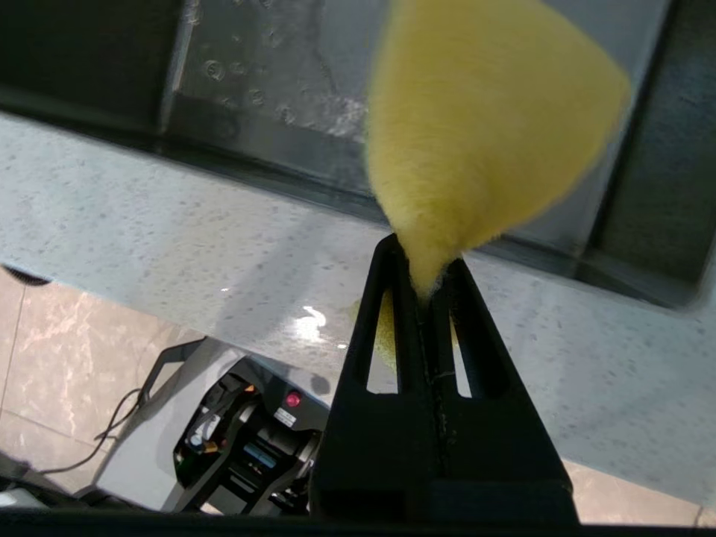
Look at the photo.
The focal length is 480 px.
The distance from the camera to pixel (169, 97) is 0.539 m.
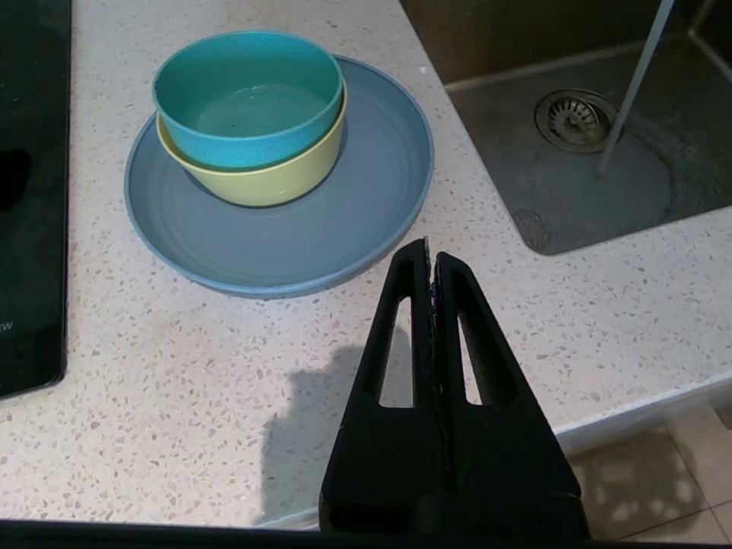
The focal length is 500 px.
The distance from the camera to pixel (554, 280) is 0.299 m.
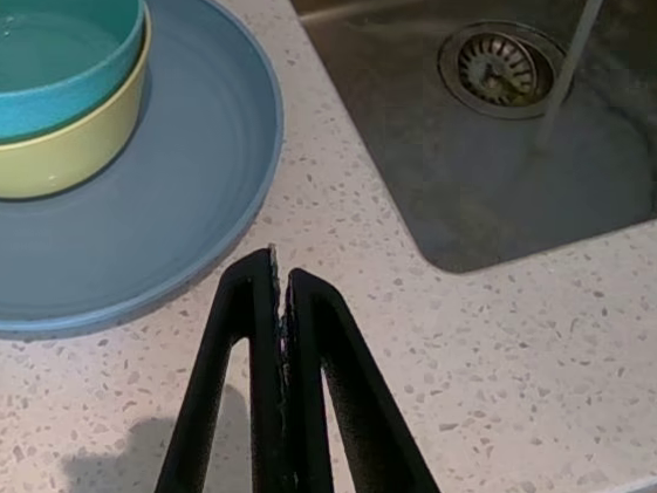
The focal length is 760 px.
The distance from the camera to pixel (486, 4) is 0.764 m.
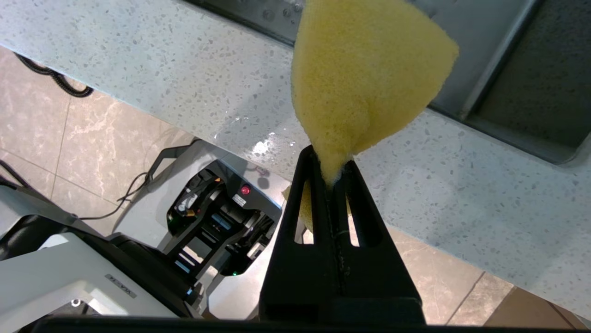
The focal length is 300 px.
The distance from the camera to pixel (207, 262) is 0.885 m.
